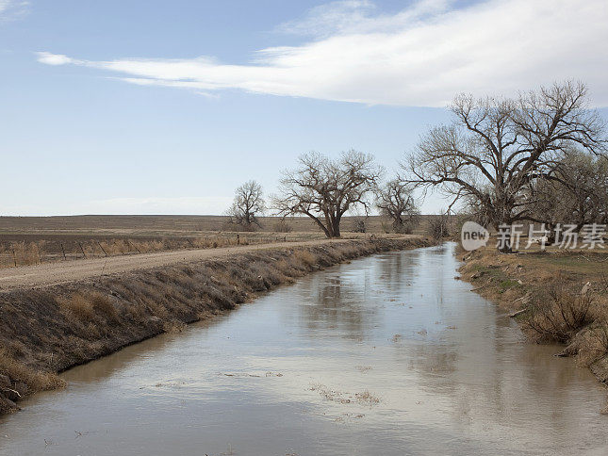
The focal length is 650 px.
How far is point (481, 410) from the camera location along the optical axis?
1066cm

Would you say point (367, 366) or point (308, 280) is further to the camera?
point (308, 280)

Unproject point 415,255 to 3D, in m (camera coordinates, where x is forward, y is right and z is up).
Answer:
(56.36, 9.68, -2.43)

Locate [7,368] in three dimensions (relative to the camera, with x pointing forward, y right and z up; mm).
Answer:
(11382, -5291, -2511)

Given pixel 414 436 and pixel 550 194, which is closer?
pixel 414 436

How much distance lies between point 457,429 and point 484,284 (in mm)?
19973

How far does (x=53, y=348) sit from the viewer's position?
13.6m

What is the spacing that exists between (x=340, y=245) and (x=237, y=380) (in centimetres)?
4150

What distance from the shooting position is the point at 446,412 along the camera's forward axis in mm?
10551

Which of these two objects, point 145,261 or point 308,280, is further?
point 308,280

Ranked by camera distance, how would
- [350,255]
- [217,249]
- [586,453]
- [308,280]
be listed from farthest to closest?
[350,255]
[217,249]
[308,280]
[586,453]

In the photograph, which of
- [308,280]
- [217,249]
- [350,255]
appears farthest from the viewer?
[350,255]

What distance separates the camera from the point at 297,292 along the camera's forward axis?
27.2 metres

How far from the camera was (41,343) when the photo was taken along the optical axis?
1355cm

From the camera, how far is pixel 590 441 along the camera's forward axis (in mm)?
9205

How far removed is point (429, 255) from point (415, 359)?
42.6 m

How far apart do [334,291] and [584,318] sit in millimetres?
12896

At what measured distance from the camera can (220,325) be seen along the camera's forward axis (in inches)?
749

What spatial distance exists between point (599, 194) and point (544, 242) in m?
8.37

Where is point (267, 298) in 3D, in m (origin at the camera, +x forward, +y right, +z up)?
(25.46, -1.46, -2.78)

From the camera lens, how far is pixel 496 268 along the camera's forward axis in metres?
32.2

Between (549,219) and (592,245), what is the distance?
7.39 metres

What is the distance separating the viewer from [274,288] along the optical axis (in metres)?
28.7
